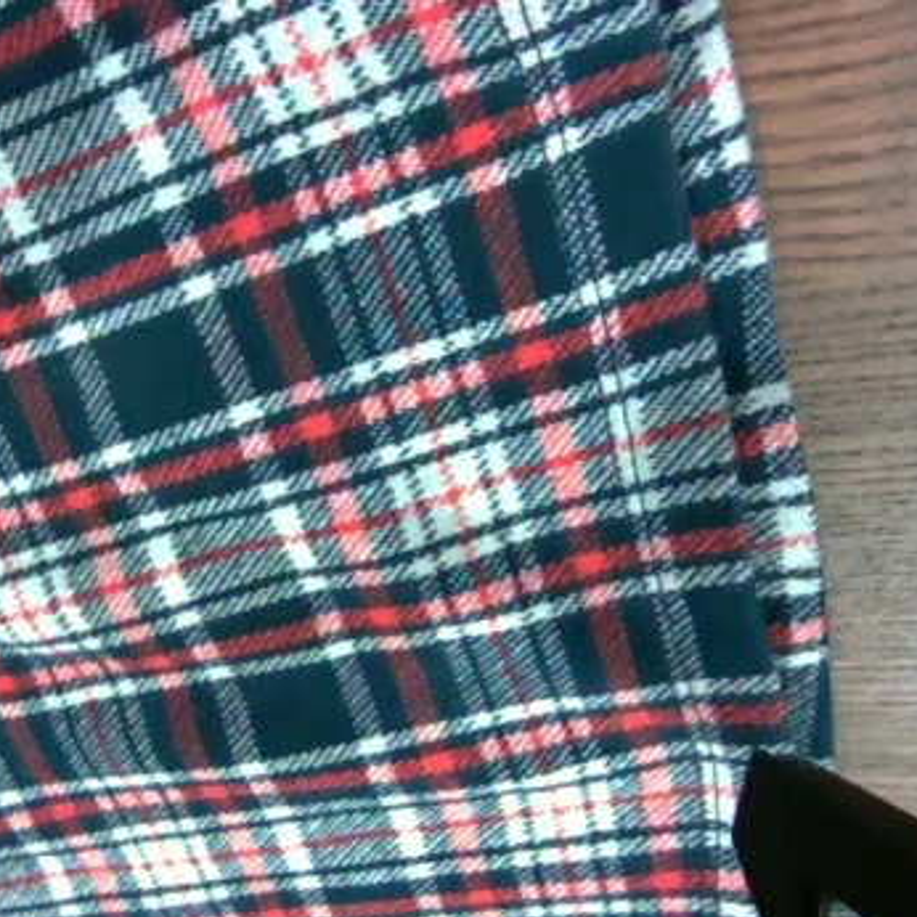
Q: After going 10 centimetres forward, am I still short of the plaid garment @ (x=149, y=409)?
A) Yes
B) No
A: B
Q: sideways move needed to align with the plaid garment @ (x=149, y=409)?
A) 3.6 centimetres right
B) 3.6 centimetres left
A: B
